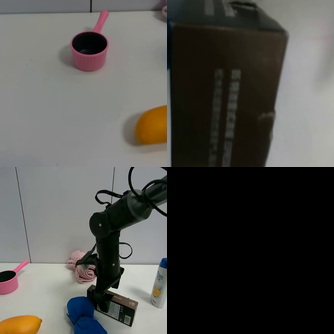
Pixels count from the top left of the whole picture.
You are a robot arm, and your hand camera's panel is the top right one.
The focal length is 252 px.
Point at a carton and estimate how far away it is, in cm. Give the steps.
Location: (223, 126)
Edges: (171, 100), (275, 102)
Size in the image = sqrt((275 - 171)**2 + (102 - 100)**2) = 104 px
Physical size ~ 3.1 cm
Distance from the camera = focal length * physical size / size in the image = 252 * 3.1 / 104 = 7.5 cm
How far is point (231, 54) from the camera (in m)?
0.068
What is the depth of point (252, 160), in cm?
8.5
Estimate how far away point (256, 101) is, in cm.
7.5
